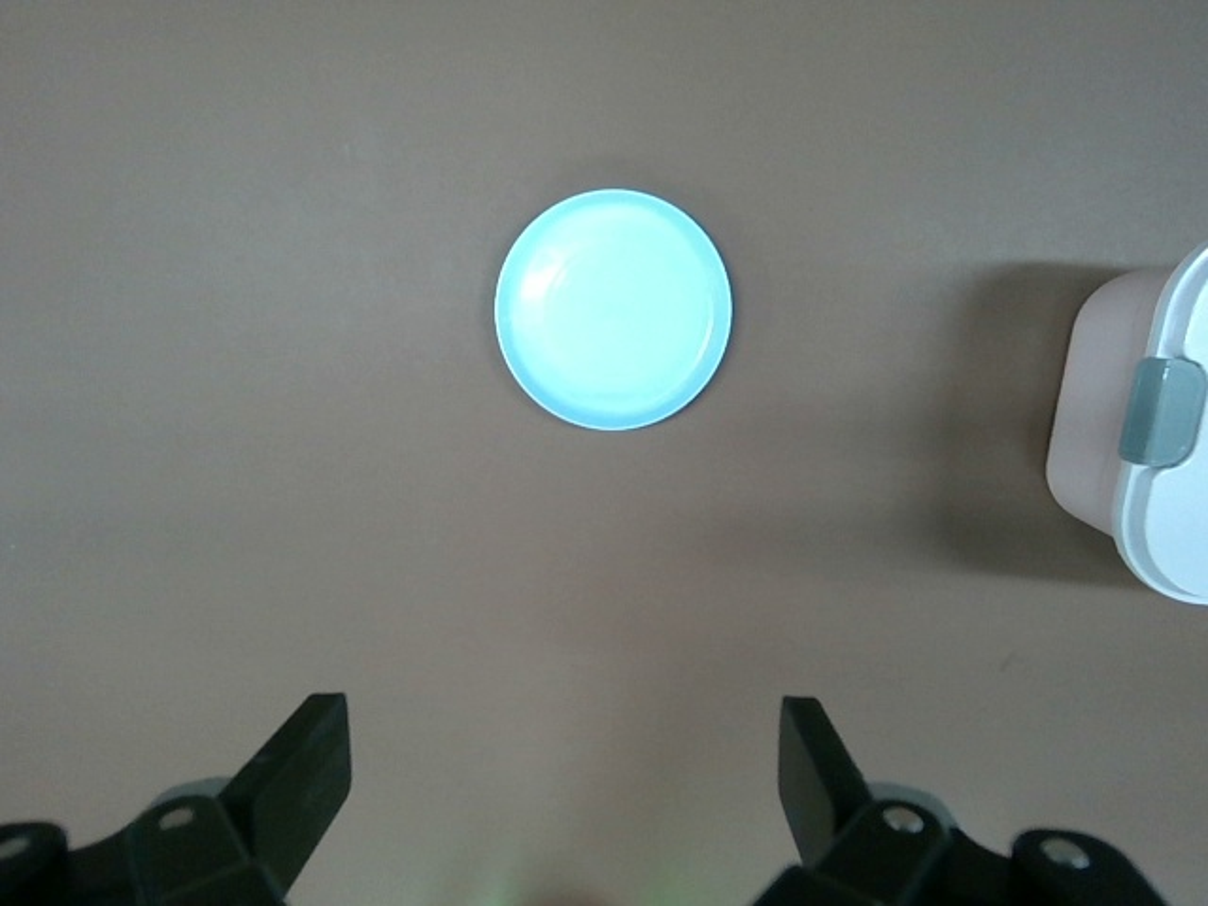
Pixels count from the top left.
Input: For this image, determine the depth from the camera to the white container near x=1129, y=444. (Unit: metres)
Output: 0.449 metres.
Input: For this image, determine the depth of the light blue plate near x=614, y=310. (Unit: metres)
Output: 0.583 metres.
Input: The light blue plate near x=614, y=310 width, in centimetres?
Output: 18.6 centimetres.
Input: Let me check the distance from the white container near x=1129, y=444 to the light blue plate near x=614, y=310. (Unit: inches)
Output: 14.3 inches.
